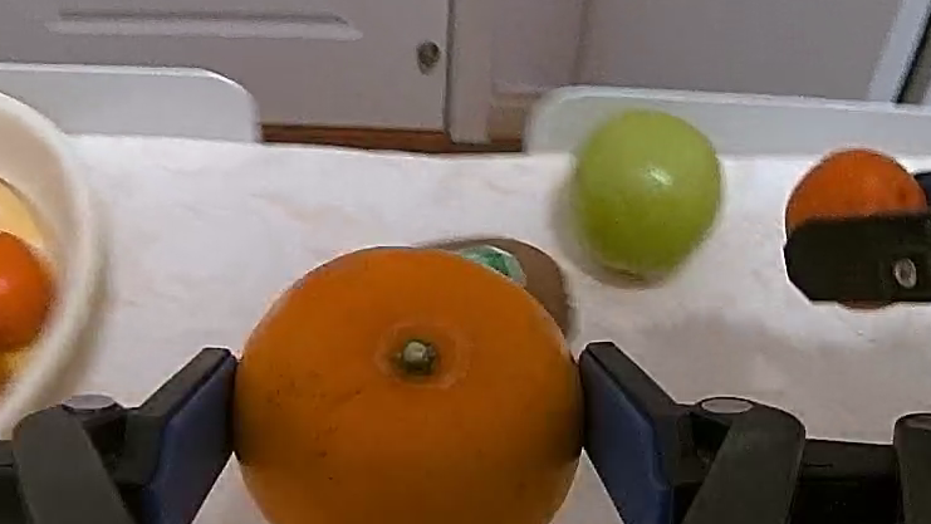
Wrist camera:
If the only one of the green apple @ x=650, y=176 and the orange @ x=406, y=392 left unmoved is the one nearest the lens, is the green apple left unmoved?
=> no
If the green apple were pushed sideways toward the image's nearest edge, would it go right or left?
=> right
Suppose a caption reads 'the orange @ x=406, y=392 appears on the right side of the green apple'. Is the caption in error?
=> yes
